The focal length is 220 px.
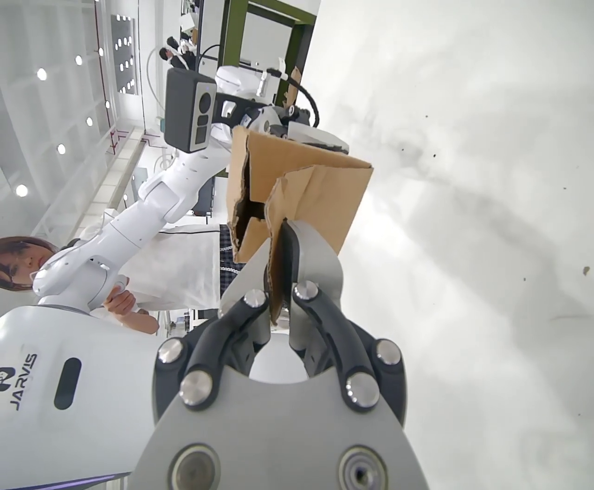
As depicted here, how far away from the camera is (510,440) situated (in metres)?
0.169

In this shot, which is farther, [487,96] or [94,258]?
[94,258]

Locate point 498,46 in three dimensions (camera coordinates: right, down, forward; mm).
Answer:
(191, -173, 183)

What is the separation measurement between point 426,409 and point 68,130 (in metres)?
6.462

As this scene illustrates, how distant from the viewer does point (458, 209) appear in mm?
227

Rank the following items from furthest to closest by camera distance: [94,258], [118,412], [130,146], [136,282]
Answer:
[130,146], [136,282], [94,258], [118,412]

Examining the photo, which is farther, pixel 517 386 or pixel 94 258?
pixel 94 258

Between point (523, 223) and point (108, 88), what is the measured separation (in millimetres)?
7469

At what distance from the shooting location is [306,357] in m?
0.090

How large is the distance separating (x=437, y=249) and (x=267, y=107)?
0.251 m

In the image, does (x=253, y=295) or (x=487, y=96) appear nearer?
(x=253, y=295)

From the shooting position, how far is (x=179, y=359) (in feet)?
0.215

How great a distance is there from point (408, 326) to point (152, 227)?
1.778 feet

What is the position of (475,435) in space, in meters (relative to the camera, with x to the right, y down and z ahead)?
(0.186, 0.210, 0.199)

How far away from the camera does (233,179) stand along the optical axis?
173 mm

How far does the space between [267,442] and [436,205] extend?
0.277 m

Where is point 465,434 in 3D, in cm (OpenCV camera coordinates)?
(18.3, 21.5, 20.9)

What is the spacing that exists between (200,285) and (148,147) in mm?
6536

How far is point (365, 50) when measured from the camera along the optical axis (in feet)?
1.123

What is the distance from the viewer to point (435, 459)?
0.783 feet

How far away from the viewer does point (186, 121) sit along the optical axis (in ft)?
0.625

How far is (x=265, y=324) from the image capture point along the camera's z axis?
0.280 feet

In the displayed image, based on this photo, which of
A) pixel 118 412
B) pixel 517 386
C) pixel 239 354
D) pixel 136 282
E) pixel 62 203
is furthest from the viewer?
pixel 62 203
